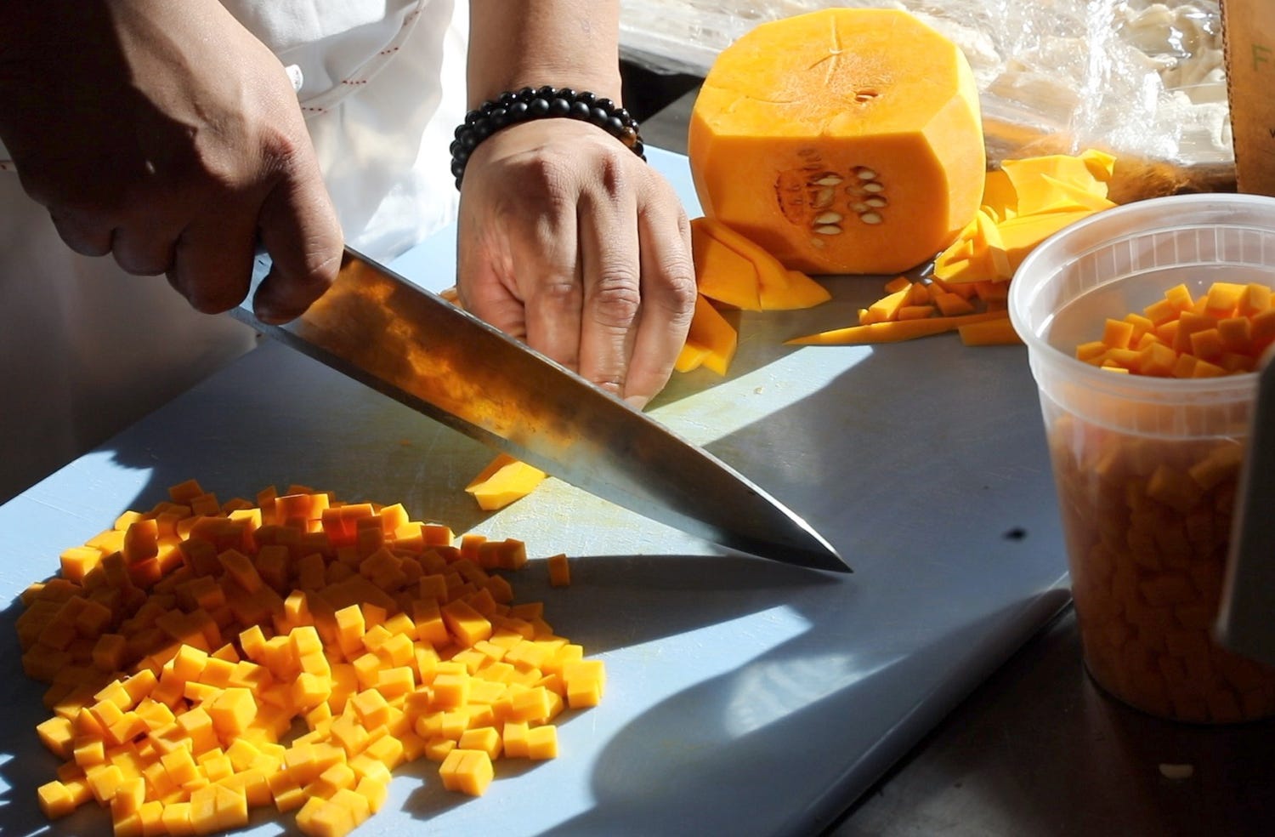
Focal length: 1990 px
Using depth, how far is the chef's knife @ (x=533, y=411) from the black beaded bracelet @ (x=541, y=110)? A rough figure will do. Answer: about 15 centimetres
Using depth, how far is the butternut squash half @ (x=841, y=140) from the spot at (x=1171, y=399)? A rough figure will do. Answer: about 27 centimetres
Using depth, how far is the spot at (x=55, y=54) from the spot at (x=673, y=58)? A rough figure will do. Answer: about 45 centimetres
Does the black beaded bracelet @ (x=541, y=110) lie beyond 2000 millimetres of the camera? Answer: nope
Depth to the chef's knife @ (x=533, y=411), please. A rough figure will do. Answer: about 73 centimetres
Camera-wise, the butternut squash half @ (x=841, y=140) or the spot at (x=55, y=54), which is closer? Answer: the spot at (x=55, y=54)
